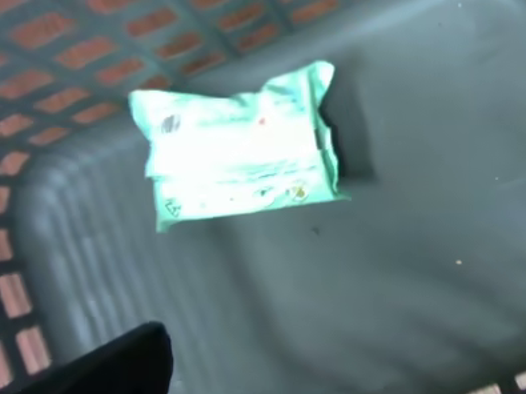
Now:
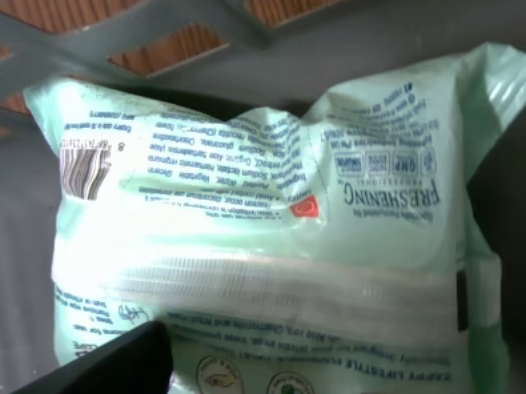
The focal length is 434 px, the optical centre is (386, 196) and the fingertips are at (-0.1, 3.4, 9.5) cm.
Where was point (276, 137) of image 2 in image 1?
[247, 101]
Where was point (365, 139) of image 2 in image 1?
[280, 94]
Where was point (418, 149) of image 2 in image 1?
[298, 95]
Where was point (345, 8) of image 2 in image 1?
[269, 42]
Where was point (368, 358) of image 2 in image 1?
[290, 168]
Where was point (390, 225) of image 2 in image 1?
[292, 120]
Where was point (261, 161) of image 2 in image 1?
[243, 110]
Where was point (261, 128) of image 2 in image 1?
[241, 99]
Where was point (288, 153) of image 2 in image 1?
[253, 105]
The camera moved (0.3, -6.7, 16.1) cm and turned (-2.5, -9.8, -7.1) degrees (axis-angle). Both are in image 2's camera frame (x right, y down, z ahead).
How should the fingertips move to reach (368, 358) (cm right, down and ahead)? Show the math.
Match in image 1: (290, 168)
Lens distortion: small
Corrected for the turn = (290, 168) rotated by (2.5, 9.8, 7.1) degrees = (371, 143)
Disparity in y = 143 − 358 = -215 px
Pixels from centre = 143 − 196 = -53 px
Depth = (focal length × move down − pixels from centre × move ahead) ÷ disparity = (434 × (-6.7) − (-53) × 16.1) ÷ (-215) = (-2907.8 − (-853.3)) ÷ (-215) = -2054.5 ÷ (-215) = 9.6 cm
Right of the camera = (x − centre x) × depth ÷ focal length = (368 − 386) × 9.6 ÷ 434 = -0.4 cm
Down from the camera = (y − centre y) × depth ÷ focal length = (358 − 196) × 9.6 ÷ 434 = 3.6 cm
From the fingertips = (right, down, depth) − fingertips = (-0.4, 3.6, 9.6) − (-0.1, 3.4, 9.5) = (-0.3, 0.2, 0.1) cm
Between the fingers? yes
